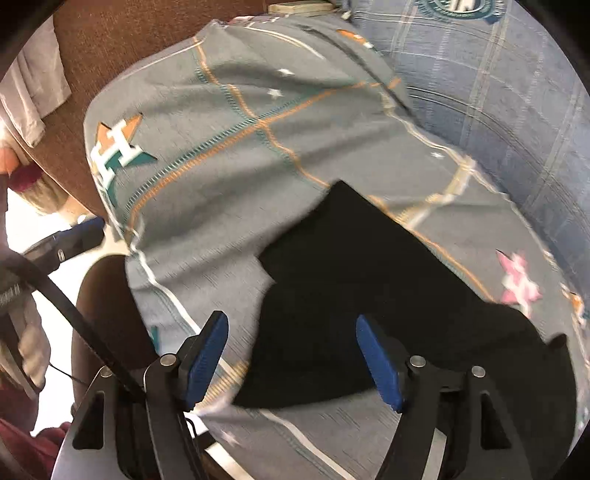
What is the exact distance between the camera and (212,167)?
0.703 feet

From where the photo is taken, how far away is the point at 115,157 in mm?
177

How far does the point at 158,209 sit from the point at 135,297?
10.5 centimetres

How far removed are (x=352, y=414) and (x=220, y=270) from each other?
171 mm

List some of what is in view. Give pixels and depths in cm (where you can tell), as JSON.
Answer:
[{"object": "black pants", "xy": [369, 281], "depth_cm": 17.8}, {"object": "grey bedspread", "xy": [236, 122], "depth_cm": 21.3}, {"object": "black cable", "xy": [66, 306]}]

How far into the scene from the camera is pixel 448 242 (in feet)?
0.619

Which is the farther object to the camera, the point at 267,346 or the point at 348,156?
the point at 348,156

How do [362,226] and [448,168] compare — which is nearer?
[362,226]

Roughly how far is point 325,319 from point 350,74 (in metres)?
0.316

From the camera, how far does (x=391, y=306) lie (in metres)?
0.166

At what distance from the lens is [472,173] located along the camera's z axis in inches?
9.58

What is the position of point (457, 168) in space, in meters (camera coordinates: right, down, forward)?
(0.239, -0.123, 0.246)

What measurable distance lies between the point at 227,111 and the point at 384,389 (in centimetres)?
27.2

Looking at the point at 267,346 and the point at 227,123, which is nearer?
the point at 267,346

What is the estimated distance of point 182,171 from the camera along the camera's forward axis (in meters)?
0.203

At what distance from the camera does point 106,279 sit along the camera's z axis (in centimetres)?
20.5

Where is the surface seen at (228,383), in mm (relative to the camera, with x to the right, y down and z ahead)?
(-53, 108, 165)

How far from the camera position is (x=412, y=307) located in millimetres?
163
